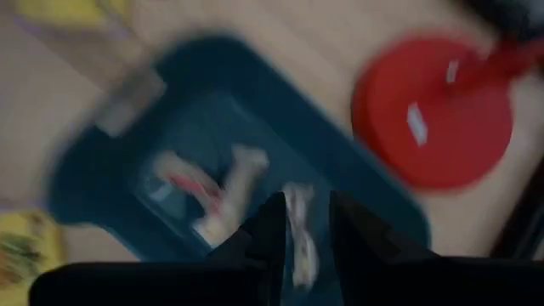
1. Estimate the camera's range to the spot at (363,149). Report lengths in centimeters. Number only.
17
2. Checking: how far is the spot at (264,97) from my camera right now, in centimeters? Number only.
20
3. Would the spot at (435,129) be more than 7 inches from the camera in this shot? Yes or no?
yes
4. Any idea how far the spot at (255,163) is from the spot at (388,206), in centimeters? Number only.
10
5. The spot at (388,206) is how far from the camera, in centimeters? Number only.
18
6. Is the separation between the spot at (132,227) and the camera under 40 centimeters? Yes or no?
yes
